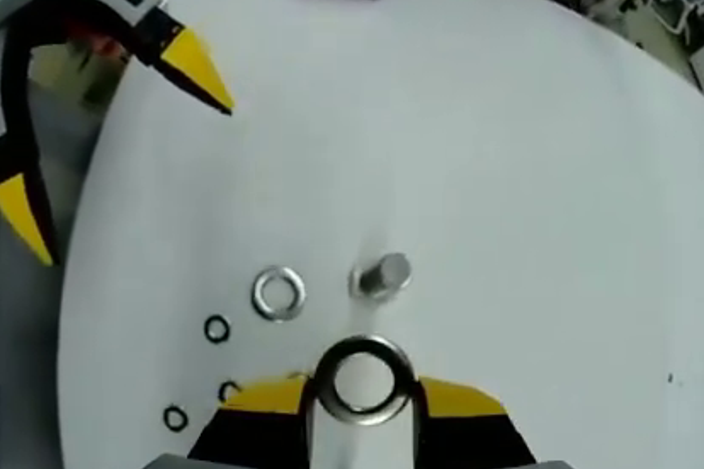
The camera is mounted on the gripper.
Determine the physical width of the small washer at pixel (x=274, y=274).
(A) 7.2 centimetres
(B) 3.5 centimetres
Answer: (B) 3.5 centimetres
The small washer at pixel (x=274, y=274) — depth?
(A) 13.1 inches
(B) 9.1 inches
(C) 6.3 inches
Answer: (B) 9.1 inches
